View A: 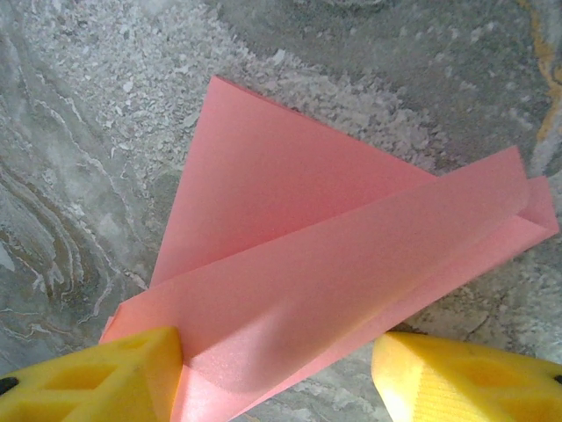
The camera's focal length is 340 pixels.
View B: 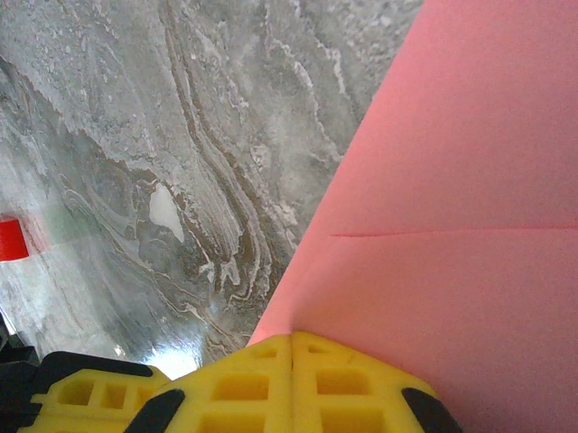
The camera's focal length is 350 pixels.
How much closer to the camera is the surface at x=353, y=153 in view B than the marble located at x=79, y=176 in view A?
44 millimeters.
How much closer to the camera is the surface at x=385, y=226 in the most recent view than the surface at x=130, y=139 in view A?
32 millimeters.
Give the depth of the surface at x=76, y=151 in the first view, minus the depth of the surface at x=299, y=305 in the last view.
22 millimeters.
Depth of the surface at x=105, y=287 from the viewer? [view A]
123 millimeters.
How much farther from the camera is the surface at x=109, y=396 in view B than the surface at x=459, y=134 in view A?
57 millimeters.
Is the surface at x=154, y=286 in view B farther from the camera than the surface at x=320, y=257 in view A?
Yes.
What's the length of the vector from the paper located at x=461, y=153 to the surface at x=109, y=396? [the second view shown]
142 millimeters.
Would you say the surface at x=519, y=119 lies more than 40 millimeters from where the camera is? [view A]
Yes.
